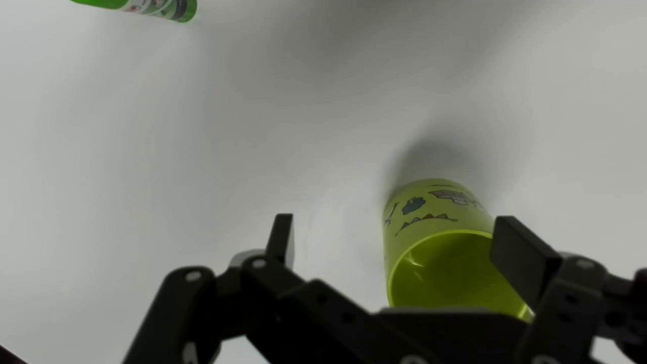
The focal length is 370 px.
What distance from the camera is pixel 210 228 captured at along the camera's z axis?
336 millimetres

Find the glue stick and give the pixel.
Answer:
(147, 6)

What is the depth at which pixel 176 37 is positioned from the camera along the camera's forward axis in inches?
11.13

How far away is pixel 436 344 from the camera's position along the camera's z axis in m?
0.085

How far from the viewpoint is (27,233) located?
14.27 inches

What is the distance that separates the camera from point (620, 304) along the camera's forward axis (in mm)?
111

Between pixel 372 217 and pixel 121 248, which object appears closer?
pixel 372 217

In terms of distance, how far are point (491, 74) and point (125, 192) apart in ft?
1.045

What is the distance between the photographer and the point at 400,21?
0.858 ft

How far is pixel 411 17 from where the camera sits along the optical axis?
260mm

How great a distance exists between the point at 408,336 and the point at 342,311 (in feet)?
0.052

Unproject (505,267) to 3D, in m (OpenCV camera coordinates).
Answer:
(0.072, 0.034, 0.149)

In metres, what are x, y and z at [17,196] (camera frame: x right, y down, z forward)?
(-0.289, 0.012, 0.349)

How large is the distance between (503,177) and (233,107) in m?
0.221

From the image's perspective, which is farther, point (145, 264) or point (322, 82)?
point (145, 264)

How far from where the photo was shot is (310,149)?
0.301 metres

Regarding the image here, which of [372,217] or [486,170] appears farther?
[372,217]

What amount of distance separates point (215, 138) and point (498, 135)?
223 millimetres
